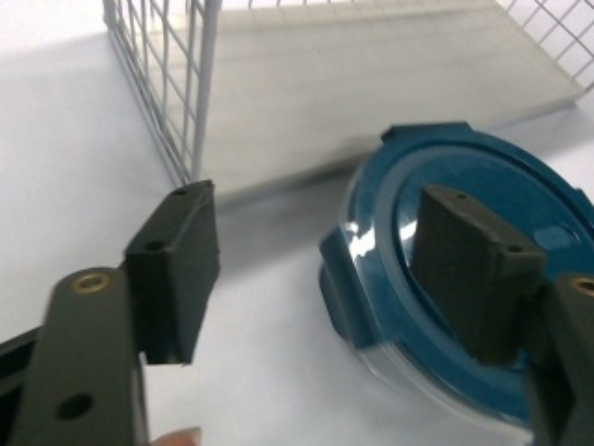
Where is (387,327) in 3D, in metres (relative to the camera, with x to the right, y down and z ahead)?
(0.033, 0.039, 0.150)

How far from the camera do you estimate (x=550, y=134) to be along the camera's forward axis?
0.363 meters

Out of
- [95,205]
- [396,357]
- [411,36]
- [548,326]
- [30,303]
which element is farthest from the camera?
[411,36]

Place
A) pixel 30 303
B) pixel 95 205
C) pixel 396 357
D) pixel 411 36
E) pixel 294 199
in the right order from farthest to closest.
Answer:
pixel 411 36, pixel 294 199, pixel 95 205, pixel 30 303, pixel 396 357

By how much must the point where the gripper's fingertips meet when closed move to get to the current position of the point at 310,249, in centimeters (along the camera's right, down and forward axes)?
(0.5, 2.0, 12.9)

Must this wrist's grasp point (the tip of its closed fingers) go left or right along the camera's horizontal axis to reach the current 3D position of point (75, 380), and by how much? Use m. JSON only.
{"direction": "left", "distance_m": 0.033}

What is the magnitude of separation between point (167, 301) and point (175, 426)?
121 millimetres

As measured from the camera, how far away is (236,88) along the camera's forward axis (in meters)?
0.267

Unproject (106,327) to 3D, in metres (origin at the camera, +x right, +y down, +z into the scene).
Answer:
(-0.030, 0.017, 0.063)

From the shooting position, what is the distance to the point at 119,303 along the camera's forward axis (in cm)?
6.9

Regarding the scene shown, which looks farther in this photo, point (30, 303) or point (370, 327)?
point (30, 303)

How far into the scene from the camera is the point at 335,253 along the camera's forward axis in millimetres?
170

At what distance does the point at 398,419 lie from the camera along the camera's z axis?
0.660 feet

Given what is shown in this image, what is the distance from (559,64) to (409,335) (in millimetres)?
387

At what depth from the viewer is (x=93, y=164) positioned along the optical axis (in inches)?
8.84

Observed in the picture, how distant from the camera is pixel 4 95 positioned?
23.1 cm

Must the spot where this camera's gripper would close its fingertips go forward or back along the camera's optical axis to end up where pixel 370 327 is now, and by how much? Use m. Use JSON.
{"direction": "forward", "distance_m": 0.045}

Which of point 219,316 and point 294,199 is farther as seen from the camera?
point 294,199

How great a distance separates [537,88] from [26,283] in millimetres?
418

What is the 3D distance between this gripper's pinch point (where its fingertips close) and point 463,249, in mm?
40

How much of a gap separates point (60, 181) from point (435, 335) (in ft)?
0.660

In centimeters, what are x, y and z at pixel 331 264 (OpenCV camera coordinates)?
(1.4, 1.8, 17.1)

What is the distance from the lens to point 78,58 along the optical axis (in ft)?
0.853

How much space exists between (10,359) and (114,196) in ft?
0.538

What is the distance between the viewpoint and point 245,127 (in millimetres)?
252

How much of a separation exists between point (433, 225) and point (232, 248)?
139 millimetres

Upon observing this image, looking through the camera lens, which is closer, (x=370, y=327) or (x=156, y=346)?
(x=156, y=346)
